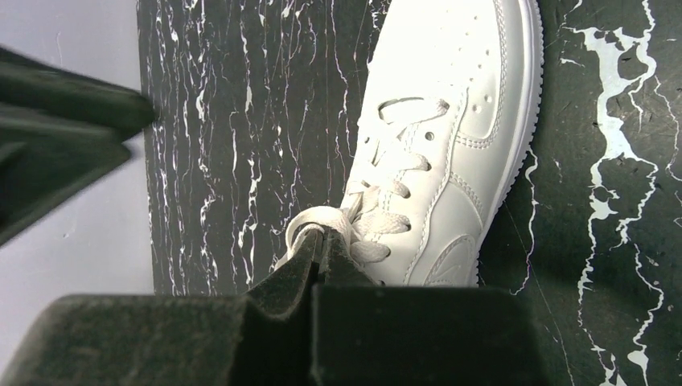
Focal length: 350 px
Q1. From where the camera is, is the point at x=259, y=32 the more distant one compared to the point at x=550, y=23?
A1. Yes

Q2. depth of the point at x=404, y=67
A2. 161 mm

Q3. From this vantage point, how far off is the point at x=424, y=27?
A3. 159 mm

